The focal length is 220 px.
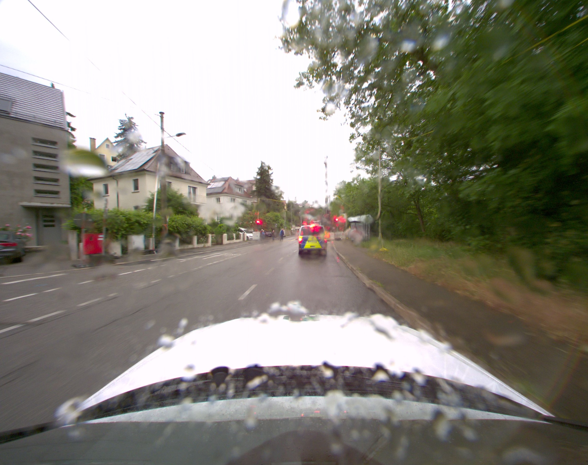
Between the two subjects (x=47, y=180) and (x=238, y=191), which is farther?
(x=238, y=191)

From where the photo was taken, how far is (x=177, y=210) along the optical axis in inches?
844

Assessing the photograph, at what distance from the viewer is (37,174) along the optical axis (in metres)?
14.3

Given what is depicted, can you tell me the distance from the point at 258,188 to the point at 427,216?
46723 mm

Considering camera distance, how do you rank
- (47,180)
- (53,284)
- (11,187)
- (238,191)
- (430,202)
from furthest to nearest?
1. (238,191)
2. (47,180)
3. (11,187)
4. (430,202)
5. (53,284)

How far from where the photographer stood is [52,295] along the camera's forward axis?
5.08 metres

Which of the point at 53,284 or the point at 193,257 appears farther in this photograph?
the point at 193,257

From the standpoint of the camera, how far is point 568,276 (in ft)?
12.6

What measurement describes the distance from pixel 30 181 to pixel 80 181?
5300 mm

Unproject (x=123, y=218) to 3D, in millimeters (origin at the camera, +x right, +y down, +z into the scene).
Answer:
(-9593, -659, 12114)

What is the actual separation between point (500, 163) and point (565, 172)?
1.25 m

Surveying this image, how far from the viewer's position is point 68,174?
1535cm

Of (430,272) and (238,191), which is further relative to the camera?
(238,191)

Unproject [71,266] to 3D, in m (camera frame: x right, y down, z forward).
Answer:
(-9.12, 1.40, 8.84)

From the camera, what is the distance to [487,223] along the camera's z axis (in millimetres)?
6096

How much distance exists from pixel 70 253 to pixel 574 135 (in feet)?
57.3

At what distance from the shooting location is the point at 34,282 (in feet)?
20.6

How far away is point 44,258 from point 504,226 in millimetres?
17943

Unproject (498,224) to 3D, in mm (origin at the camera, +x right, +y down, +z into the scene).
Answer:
(5364, -184, 5878)

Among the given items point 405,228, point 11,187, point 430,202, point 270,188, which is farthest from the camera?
point 270,188

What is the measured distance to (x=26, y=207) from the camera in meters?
13.9

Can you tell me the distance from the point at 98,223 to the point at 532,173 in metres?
16.1

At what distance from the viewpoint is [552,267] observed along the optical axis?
173 inches
